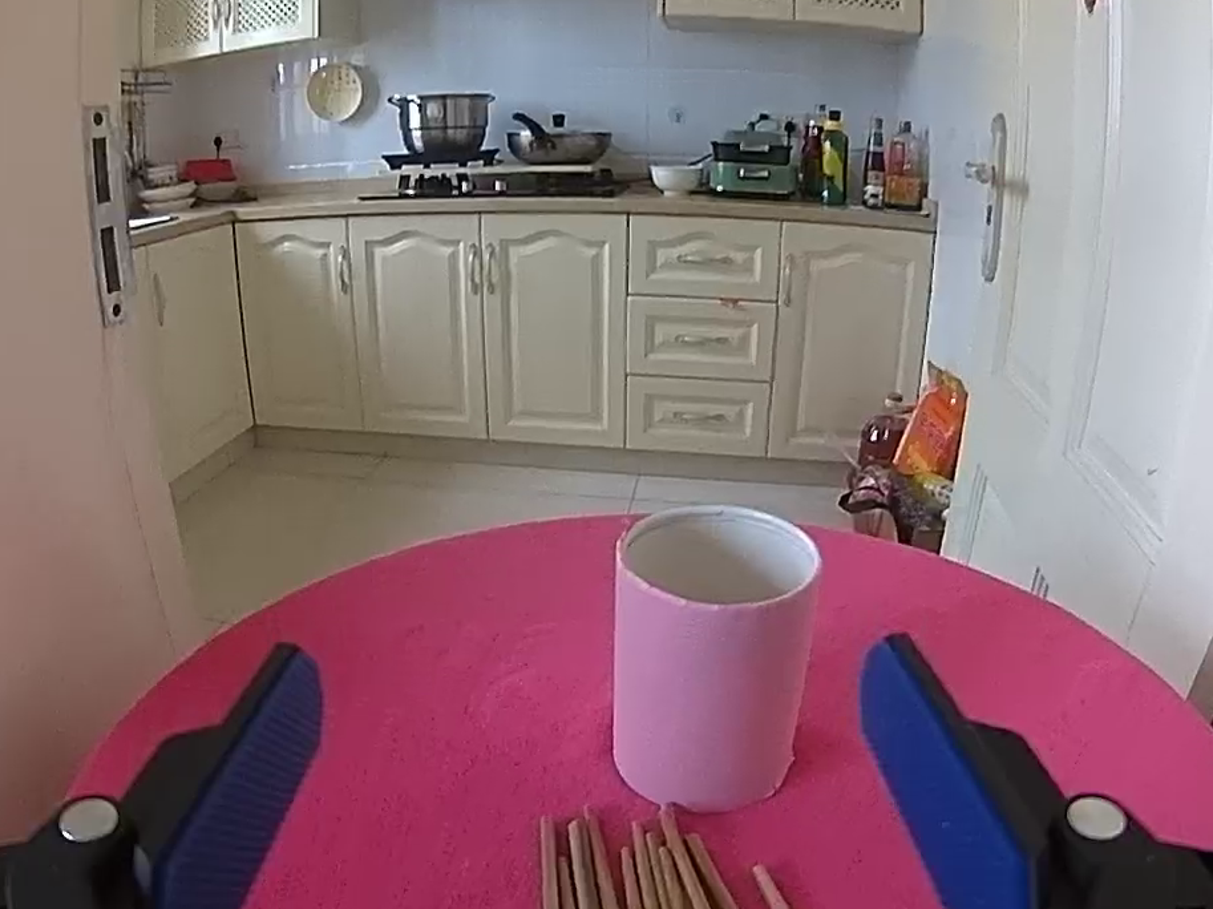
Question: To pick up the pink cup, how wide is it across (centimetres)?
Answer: 7.5

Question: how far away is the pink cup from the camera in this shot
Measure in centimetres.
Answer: 29.9

